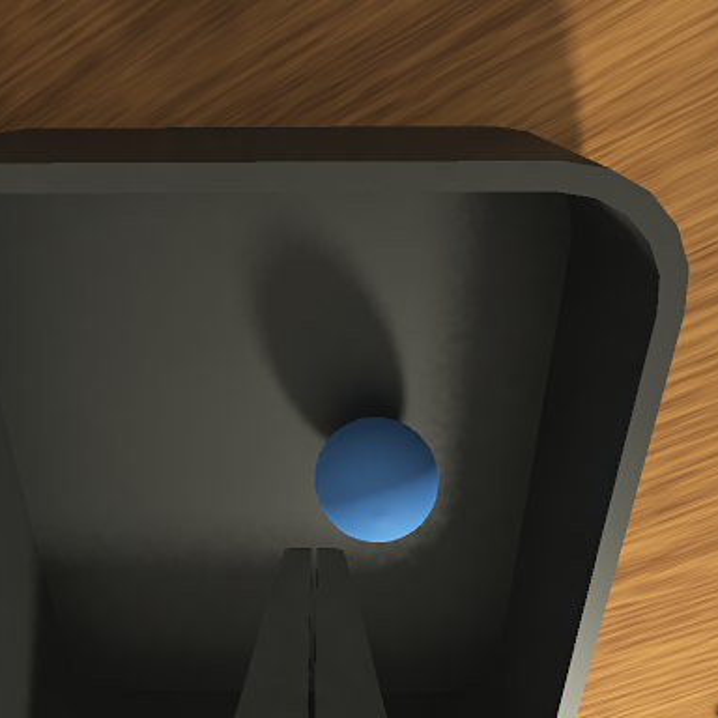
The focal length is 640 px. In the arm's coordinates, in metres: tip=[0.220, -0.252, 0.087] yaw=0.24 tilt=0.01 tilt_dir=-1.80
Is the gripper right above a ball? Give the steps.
Ball: pixel (376, 479)
Spot straight below the gripper: (320, 310)
Offset right in the picture ~ 0.019 m
Offset up in the picture ~ -0.041 m
Picture right, in the arm's axes = (cos(yaw), sin(yaw)) = (cos(0.24), sin(0.24)) = (0.971, 0.238)
Picture up, in the arm's axes = (-sin(yaw), cos(yaw)) = (-0.238, 0.971)
Move = offset right * picture right + offset up * picture up = 0.019 * (0.971, 0.238) + (-0.041) * (-0.238, 0.971) = (0.028, -0.035) m
Target = tip + move = (0.220, -0.252) + (0.028, -0.035) = (0.248, -0.287) m
Length of the move = sqrt(0.028**2 + (-0.035)**2) = 0.045 m
Lined up (within 0.02 m)? 0.045 >= 0.02, so no
